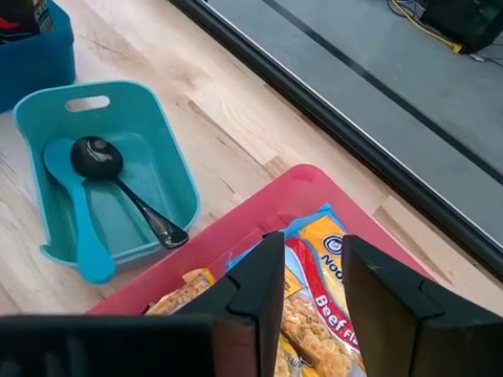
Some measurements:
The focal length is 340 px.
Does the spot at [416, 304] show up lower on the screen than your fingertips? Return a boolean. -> True
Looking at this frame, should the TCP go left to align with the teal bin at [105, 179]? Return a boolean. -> True
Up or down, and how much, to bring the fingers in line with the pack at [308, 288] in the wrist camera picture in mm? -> Down: 96 mm
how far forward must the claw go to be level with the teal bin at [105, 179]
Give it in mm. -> Around 181 mm
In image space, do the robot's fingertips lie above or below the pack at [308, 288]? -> Above
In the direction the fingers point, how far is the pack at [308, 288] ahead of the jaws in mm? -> Around 107 mm
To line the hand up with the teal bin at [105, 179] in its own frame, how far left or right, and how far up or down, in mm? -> Left: 165 mm; down: 39 mm
